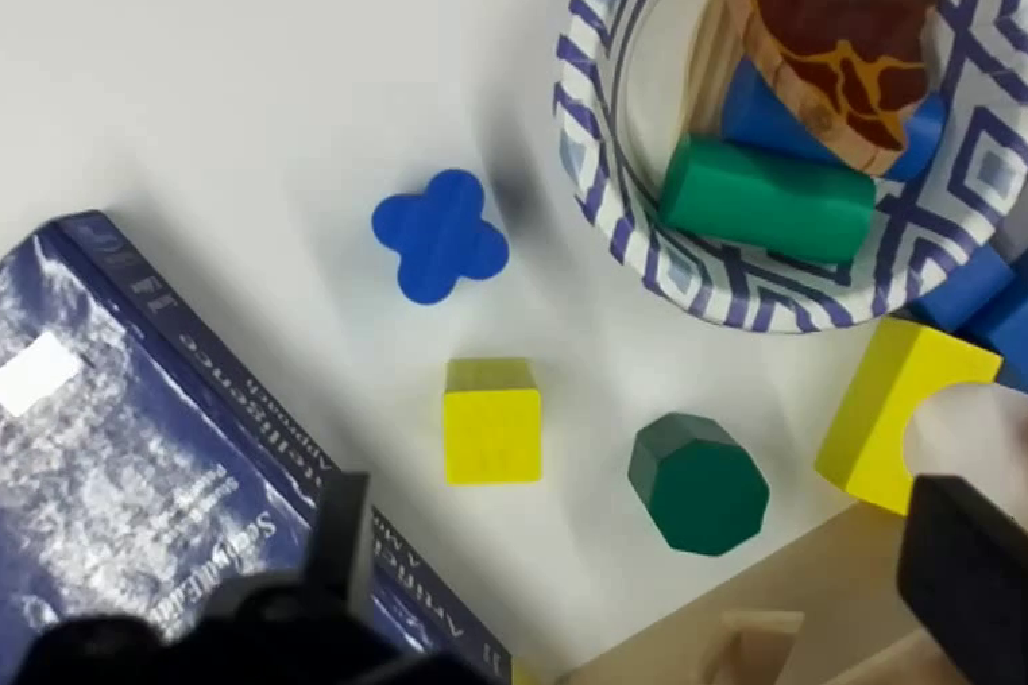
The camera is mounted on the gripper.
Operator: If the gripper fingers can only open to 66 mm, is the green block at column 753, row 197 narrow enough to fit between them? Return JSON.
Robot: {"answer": true}
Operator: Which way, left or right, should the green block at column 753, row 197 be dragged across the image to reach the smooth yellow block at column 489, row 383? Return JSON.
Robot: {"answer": "left"}
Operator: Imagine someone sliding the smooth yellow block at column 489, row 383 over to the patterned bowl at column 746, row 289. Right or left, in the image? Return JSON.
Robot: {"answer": "right"}
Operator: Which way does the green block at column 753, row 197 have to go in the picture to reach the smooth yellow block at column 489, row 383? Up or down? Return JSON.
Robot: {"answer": "down"}
